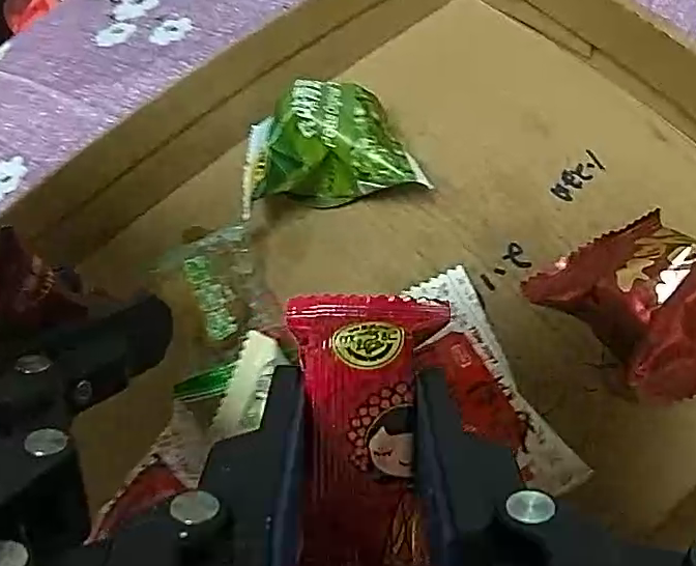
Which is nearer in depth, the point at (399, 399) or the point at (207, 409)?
point at (399, 399)
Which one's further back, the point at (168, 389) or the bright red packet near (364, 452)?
point at (168, 389)
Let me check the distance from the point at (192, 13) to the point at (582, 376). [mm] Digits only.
237
